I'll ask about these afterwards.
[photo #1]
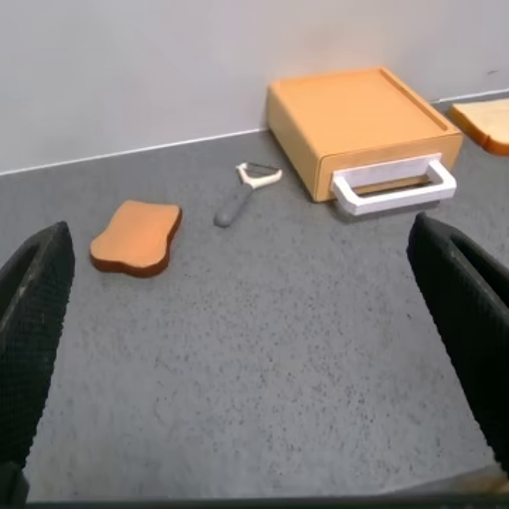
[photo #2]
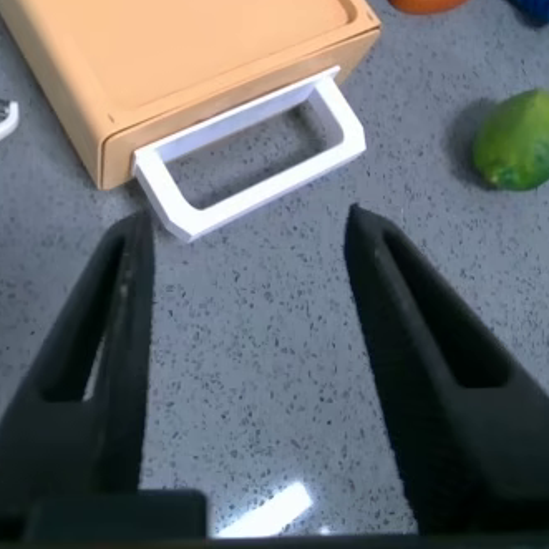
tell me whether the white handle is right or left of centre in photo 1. Right.
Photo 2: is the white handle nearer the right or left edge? Left.
